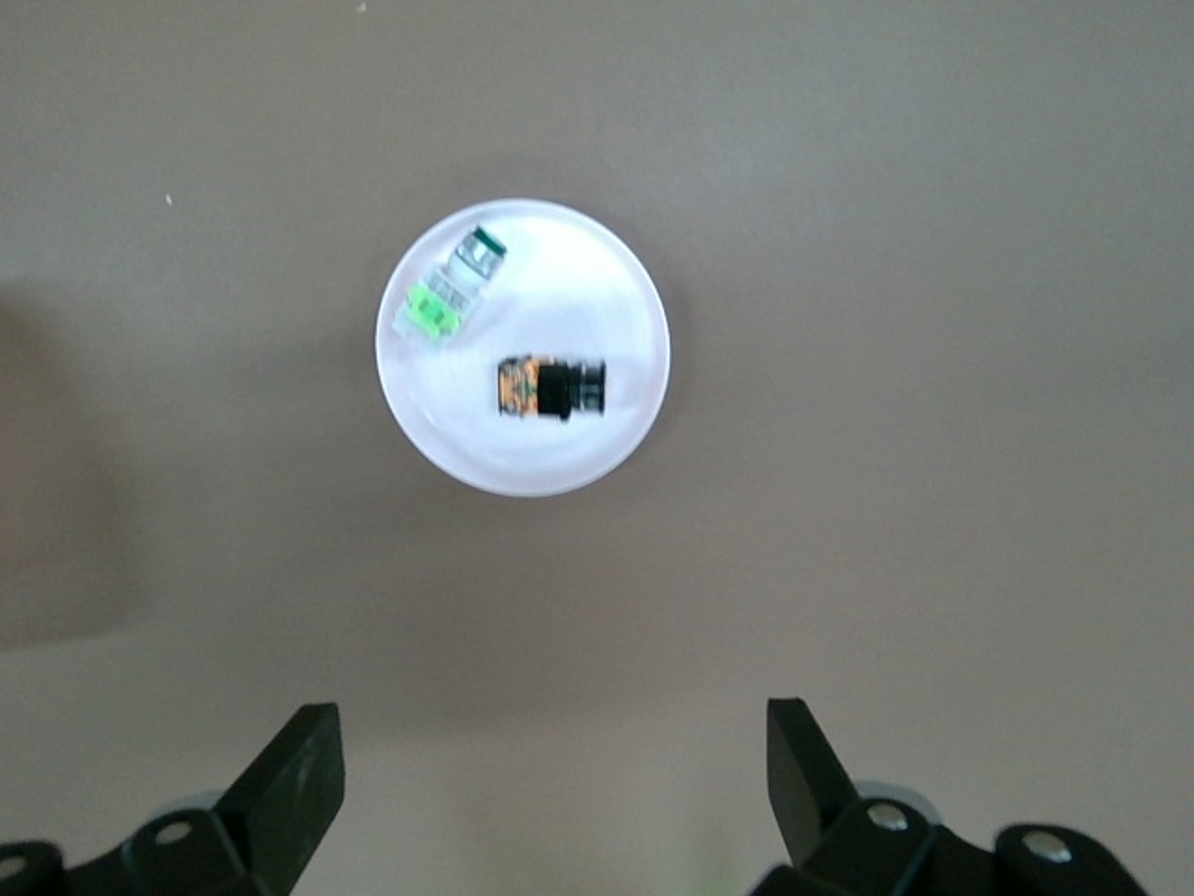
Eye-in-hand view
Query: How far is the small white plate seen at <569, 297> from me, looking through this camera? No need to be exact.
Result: about 46 cm
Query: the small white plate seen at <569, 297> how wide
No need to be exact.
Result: about 18 cm
